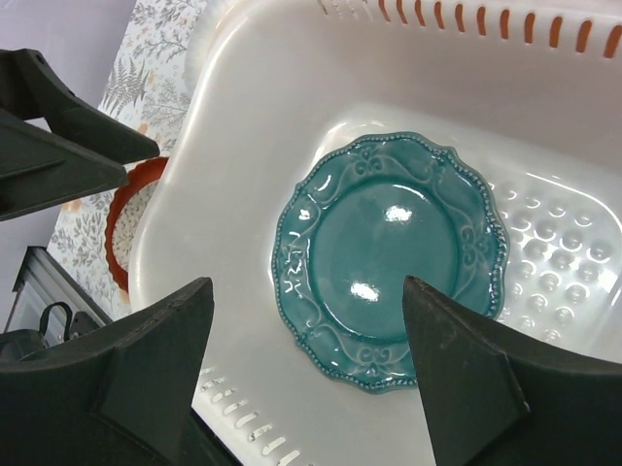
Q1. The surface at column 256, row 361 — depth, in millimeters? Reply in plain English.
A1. Seen from the camera, the surface at column 256, row 361 lies at a depth of 303 millimeters.

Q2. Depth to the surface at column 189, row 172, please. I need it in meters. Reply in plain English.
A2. From the viewpoint of this photo, the surface at column 189, row 172 is 0.311 meters away.

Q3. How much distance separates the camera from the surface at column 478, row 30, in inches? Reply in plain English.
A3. In camera coordinates, the surface at column 478, row 30 has a depth of 7.8 inches.

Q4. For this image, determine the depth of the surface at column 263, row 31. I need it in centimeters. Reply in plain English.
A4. Seen from the camera, the surface at column 263, row 31 lies at a depth of 27.9 centimeters.

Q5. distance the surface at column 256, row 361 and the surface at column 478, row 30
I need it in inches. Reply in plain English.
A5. Taking depth into account, the surface at column 256, row 361 and the surface at column 478, row 30 are 10.5 inches apart.

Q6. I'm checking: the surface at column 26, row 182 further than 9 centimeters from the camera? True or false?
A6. true

